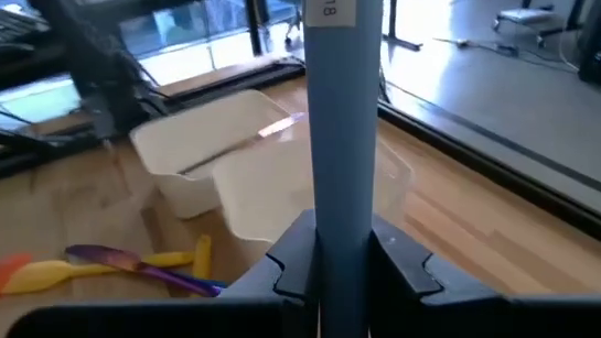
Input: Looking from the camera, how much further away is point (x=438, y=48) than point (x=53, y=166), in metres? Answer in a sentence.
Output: The range offset of point (x=438, y=48) beyond point (x=53, y=166) is 2.59 m.
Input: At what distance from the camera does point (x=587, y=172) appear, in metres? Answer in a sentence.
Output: Seen from the camera, point (x=587, y=172) lies at a depth of 1.76 m.
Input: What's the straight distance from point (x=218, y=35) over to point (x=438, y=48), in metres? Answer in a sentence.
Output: The direct distance between point (x=218, y=35) and point (x=438, y=48) works out to 2.04 m.
